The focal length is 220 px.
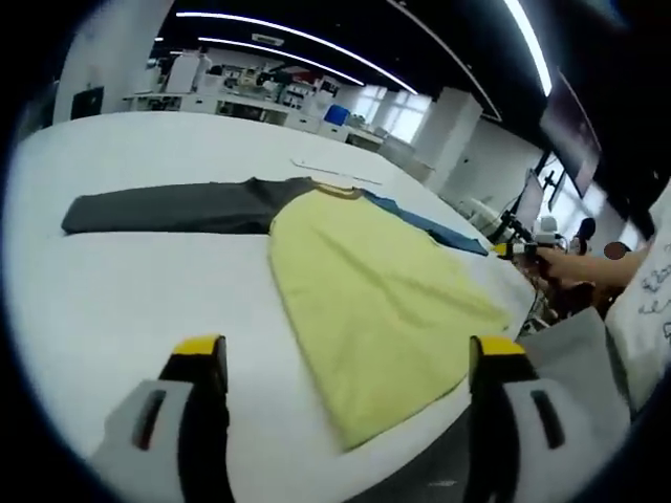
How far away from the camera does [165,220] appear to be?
0.20m

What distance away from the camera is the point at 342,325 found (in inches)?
7.90

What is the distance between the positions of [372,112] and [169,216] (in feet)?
23.44

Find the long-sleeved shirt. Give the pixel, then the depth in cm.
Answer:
[379,304], 24.3 cm

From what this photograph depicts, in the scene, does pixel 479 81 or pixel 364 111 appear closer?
pixel 479 81

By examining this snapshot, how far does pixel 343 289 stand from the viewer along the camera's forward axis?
0.24 m

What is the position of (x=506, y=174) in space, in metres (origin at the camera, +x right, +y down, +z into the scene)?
(3.624, -1.607, 3.810)

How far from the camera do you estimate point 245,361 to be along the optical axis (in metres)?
0.14

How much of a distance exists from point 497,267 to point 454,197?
16.756 feet

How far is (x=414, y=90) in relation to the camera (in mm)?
4949

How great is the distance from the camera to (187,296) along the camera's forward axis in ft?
0.50

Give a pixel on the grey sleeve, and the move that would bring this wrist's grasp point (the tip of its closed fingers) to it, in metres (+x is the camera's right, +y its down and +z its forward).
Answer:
(168, 208), offset (-0.227, -0.100, 0.091)

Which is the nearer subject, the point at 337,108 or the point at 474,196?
the point at 337,108

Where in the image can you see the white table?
(126, 304)

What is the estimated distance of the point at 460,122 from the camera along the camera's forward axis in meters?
3.62

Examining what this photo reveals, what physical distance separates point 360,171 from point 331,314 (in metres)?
0.62

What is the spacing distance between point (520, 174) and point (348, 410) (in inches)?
213.16

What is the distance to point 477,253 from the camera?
565mm

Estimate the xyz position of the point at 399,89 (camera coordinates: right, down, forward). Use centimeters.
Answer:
(165.7, -476.6, 537.1)
